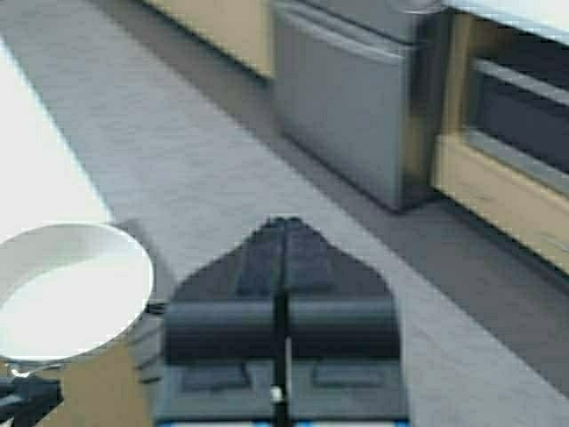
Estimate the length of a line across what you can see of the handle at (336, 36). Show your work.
Physical size ≈ 8.0 cm
Endpoints: (333, 45), (343, 22)
Size in the image = √((343 - 333)² + (45 - 22)²) = 25 px
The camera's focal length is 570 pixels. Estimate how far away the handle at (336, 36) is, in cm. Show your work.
Distance = focal length · physical size / size in the image = 570 · 8.0 / 25 = 182.4 cm
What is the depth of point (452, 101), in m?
1.75
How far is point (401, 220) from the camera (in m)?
1.96
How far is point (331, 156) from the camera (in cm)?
212.6
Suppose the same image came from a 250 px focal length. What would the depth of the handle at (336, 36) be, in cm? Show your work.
Distance = focal length · physical size / size in the image = 250 · 8.0 / 25 = 80.0 cm
